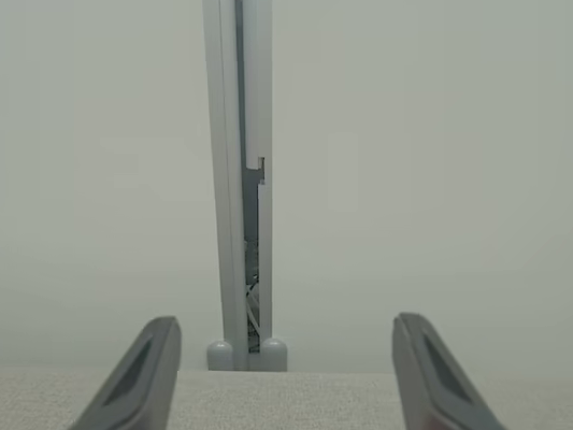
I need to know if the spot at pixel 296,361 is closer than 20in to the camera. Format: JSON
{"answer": false}
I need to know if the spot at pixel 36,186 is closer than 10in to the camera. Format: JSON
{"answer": false}
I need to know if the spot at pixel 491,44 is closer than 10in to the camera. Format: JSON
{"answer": false}
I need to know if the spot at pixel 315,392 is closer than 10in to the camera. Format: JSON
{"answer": false}
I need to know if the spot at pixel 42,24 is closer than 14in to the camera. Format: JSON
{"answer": false}
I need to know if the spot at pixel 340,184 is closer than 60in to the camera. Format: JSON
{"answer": true}
